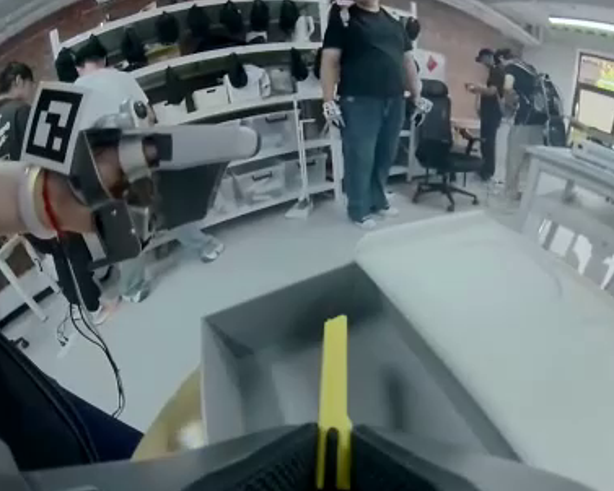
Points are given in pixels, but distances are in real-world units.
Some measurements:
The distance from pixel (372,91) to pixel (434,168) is 1.12 m.
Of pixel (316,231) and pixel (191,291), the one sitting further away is pixel (316,231).
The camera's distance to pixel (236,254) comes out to 2.05 m.
